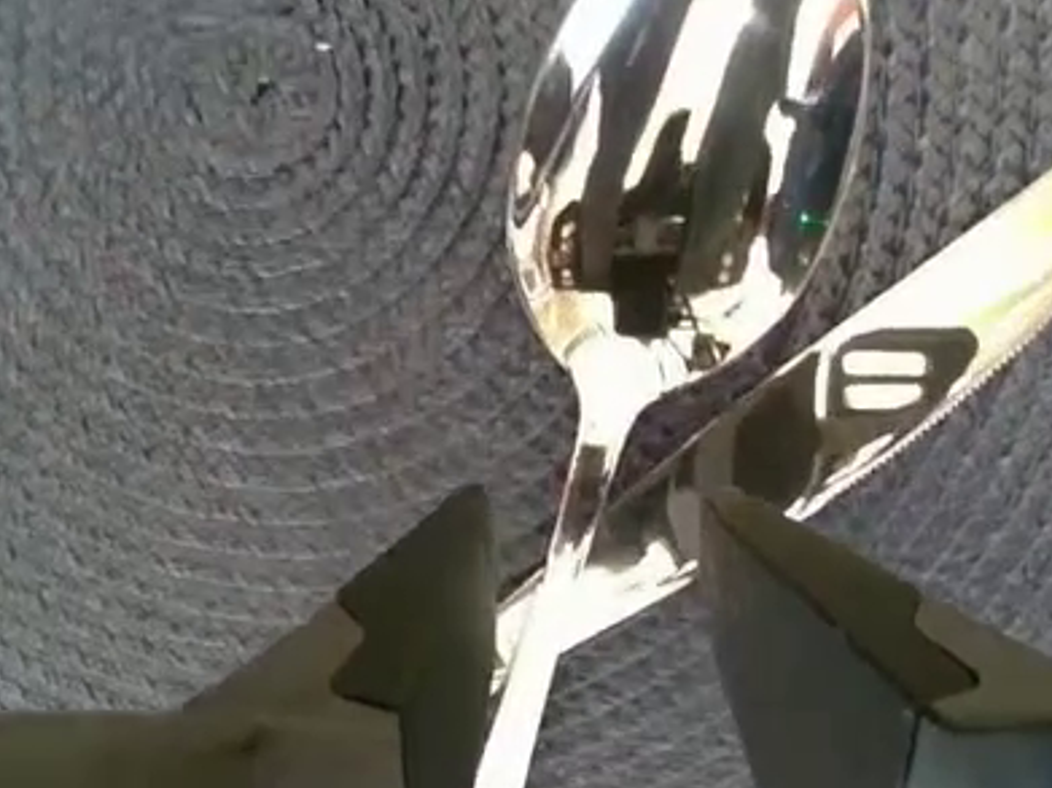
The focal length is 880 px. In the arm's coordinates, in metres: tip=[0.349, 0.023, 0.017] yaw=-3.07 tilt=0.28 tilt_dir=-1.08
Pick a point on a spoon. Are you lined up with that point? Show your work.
Spoon: pixel (698, 90)
Going straight down, the gripper lands at: (610, 491)
Gap right in the image ~ 0.010 m
Gap up in the image ~ 0.056 m
Image right, in the arm's axes = (cos(yaw), sin(yaw)) = (cos(-3.07), sin(-3.07)) = (-0.997, -0.072)
Image up, in the arm's axes = (-sin(yaw), cos(yaw)) = (0.072, -0.997)
Move = gap right * image right + gap up * image up = 0.010 * (-0.997, -0.072) + 0.056 * (0.072, -0.997) = (-0.006, -0.057) m
New position = tip + move = (0.349, 0.023) + (-0.006, -0.057) = (0.343, -0.034) m
Distance to move = sqrt((-0.006)**2 + (-0.057)**2) = 0.057 m
Lined up (within 0.02 m)? 0.057 >= 0.02, so no
